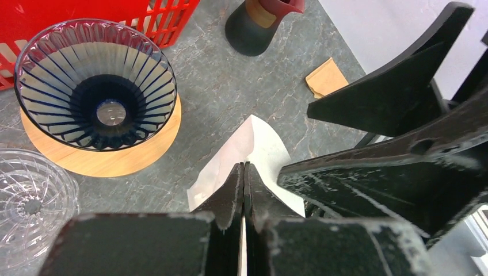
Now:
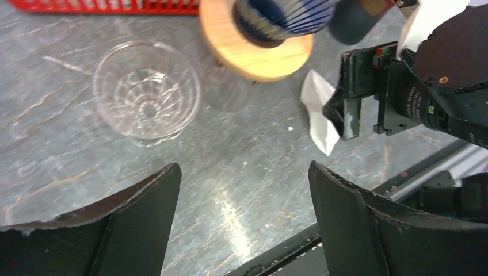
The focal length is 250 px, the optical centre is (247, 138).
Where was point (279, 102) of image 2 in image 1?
[189, 143]
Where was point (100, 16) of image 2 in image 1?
out of view
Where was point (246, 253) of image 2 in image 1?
out of view
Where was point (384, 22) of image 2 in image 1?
[290, 19]
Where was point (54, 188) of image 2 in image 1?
out of view
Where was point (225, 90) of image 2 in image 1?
hidden
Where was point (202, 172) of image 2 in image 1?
hidden
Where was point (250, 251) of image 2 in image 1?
out of view
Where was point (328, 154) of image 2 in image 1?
hidden
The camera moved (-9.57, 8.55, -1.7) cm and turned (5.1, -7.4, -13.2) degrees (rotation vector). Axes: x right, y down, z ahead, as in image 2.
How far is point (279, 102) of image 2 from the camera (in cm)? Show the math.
In image 1: (189, 143)
Lens distortion: small
Without the rotation = (189, 143) rotated by (-5.1, 7.4, 13.2) degrees = (220, 155)
Shift in x = 220 - 279 = -59 px
Pixels from centre = 220 - 247 = -27 px
Depth = (focal length * move right - pixels from centre * move ahead) / shift = (250 * (-9.57) - (-27) * (-1.7)) / (-59) = (-2392.5 - 45.9) / (-59) = -2438.4 / (-59) = 41.3 cm
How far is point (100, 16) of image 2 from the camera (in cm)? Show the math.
In image 1: out of view, so can't triangulate
Depth ≈ 33.2 cm
